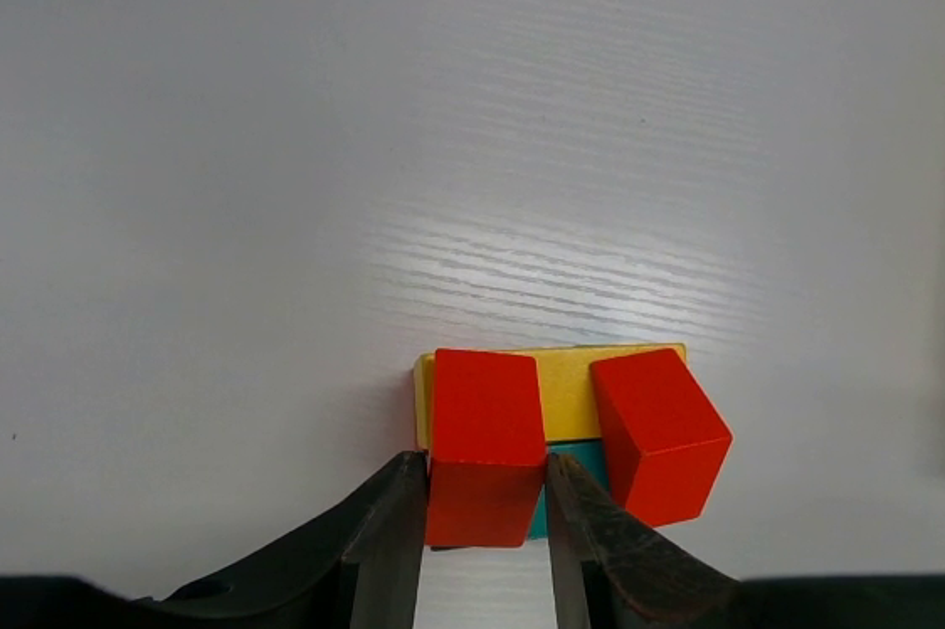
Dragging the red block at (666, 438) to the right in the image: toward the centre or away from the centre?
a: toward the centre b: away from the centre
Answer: b: away from the centre
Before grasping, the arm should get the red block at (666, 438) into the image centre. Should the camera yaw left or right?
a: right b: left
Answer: a: right
